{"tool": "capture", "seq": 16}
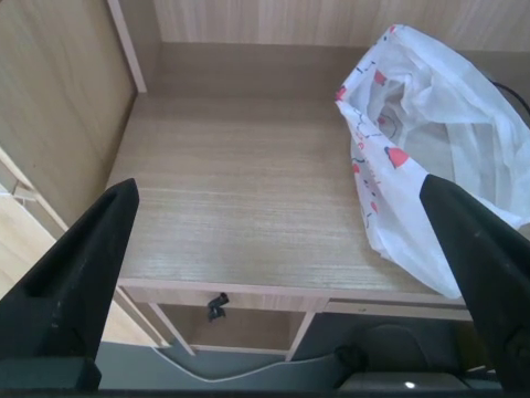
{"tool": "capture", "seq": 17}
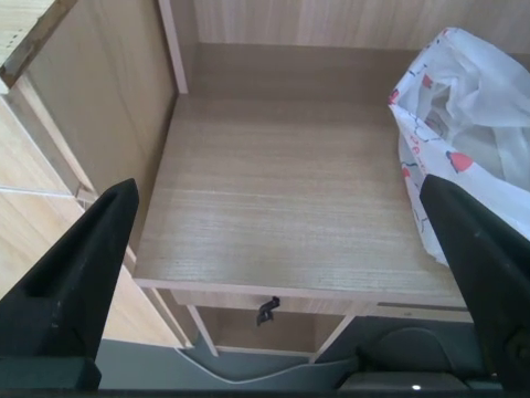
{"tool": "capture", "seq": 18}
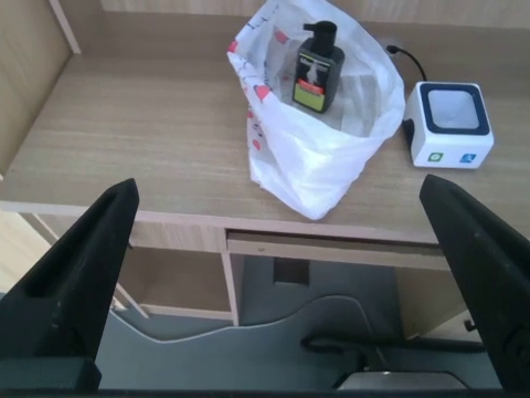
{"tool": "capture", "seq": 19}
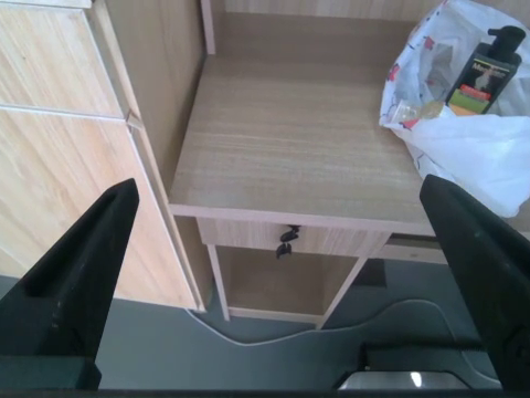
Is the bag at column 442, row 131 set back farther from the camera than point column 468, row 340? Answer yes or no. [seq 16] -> no
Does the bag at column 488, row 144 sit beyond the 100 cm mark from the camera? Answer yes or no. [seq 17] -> no
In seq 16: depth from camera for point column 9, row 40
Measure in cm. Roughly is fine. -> 32
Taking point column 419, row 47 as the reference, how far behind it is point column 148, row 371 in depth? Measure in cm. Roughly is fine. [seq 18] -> 29
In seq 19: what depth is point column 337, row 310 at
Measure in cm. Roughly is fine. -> 111
